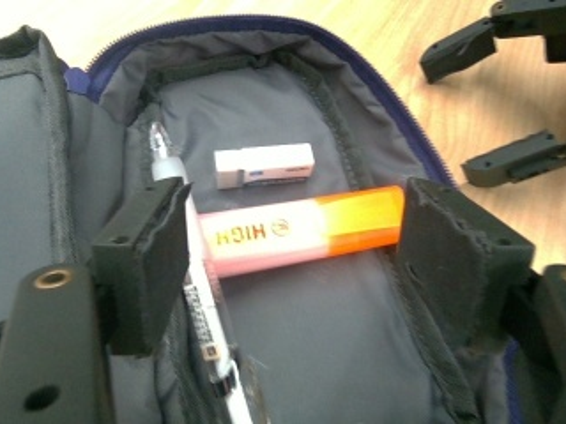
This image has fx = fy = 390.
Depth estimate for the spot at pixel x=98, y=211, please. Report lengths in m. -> ~0.147m
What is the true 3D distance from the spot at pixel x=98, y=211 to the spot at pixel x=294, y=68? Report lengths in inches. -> ~4.9in
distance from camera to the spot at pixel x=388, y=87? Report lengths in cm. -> ~18.1cm
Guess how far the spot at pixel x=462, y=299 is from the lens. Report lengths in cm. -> ~8.4cm
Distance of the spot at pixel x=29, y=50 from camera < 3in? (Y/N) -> N
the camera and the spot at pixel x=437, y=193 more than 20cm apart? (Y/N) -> N
